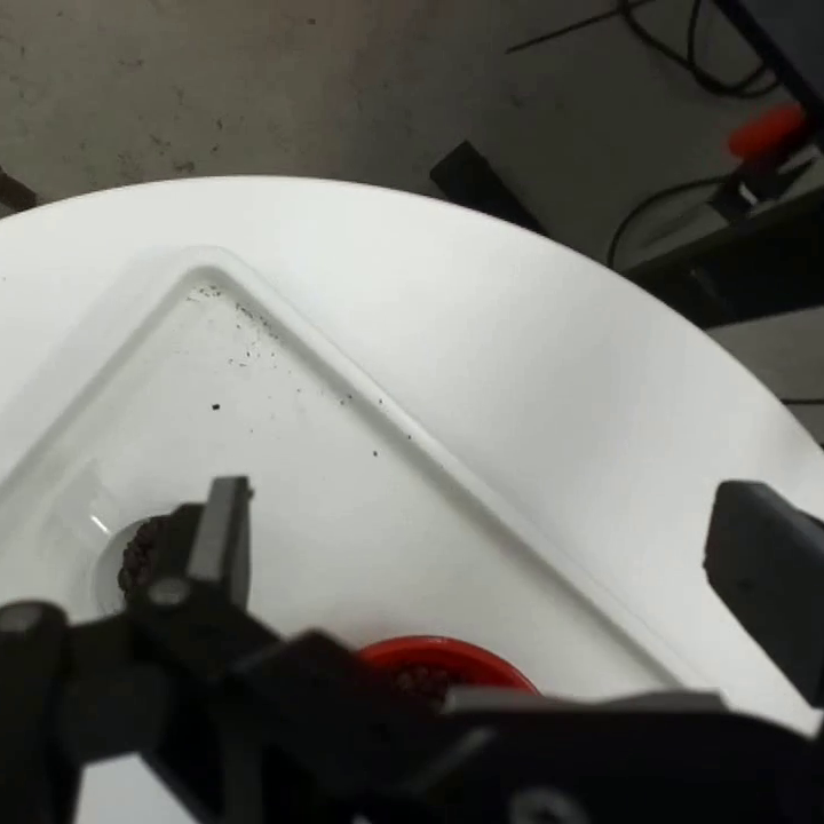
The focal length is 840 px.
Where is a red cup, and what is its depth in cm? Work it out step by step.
Position in the image: (416, 650)
Edge pixels: (368, 646), (520, 672)
Size in the image = sqrt((520 - 368)^2 + (672 - 646)^2) = 154 px
True size: about 8.9 cm
Distance = focal length * true size / size in the image = 840 * 8.9 / 154 = 48.5 cm
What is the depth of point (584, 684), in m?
0.514
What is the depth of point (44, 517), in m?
0.510
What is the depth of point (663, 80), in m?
1.331
